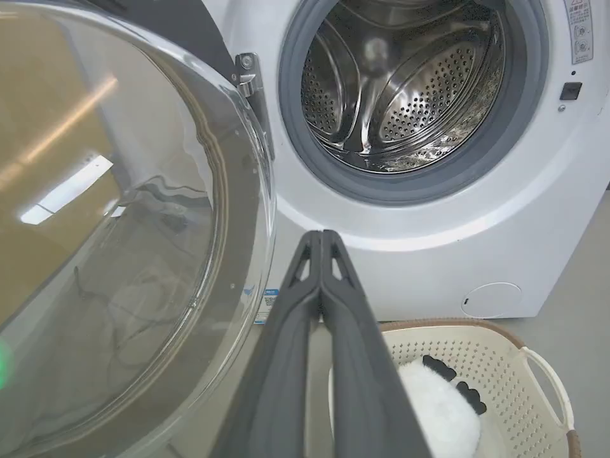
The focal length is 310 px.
[request] What's the depth to the point at <329, 121>?
[reply] 79.6 centimetres
[request] Depth estimate for the point at <298, 130>, please.
[reply] 43.2 centimetres
[request] whether the point at <551, 40> is farther from the viewer than the point at <476, 404>
Write 1 for yes and 0 for no.
[reply] 0
[request] Which sits in front relative to the camera, the point at <443, 106> or the point at <602, 83>?
[reply] the point at <602, 83>
